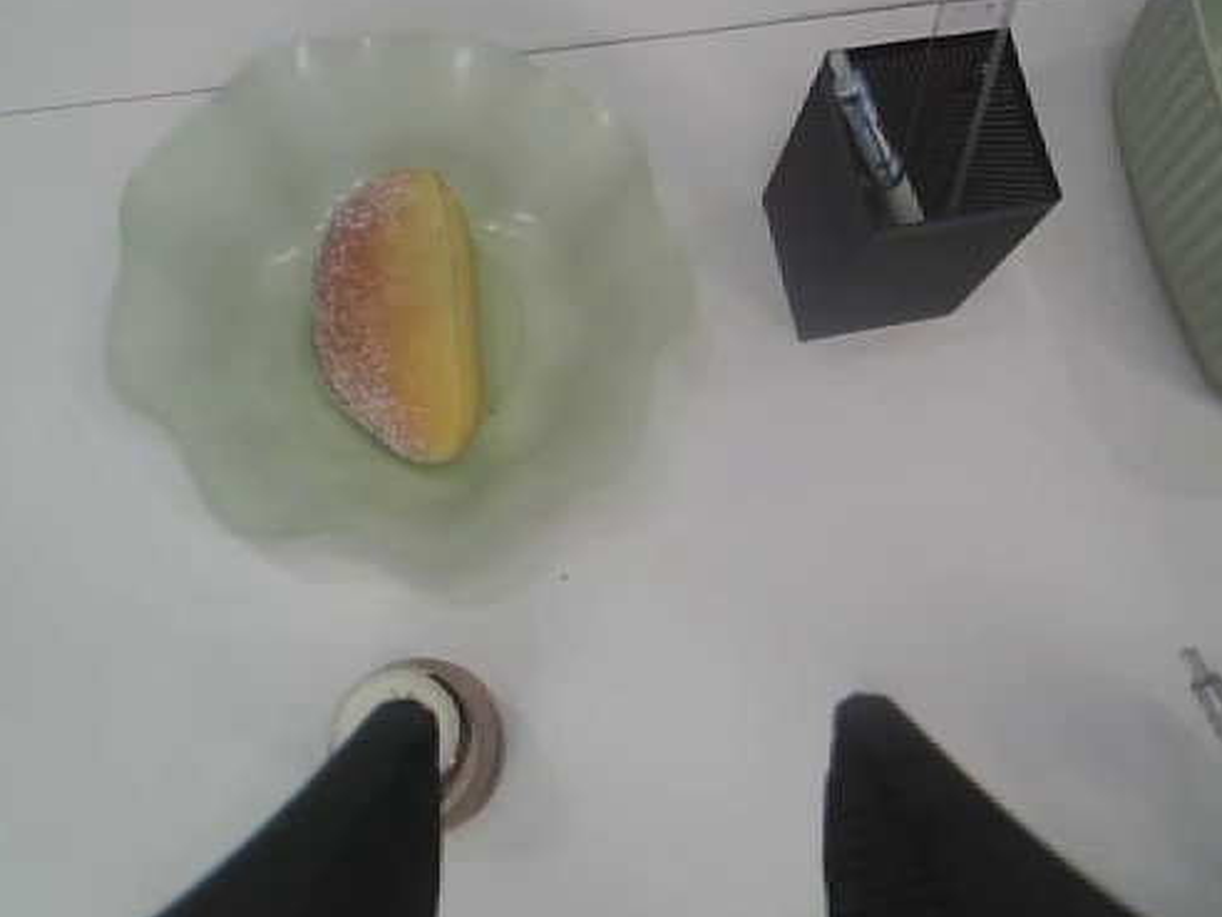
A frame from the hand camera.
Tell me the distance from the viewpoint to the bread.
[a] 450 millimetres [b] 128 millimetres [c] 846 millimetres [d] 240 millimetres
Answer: [a] 450 millimetres
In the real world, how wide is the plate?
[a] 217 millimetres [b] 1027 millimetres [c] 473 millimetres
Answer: [a] 217 millimetres
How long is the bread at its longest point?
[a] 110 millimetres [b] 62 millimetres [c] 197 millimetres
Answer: [a] 110 millimetres
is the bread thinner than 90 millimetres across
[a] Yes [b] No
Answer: [a] Yes
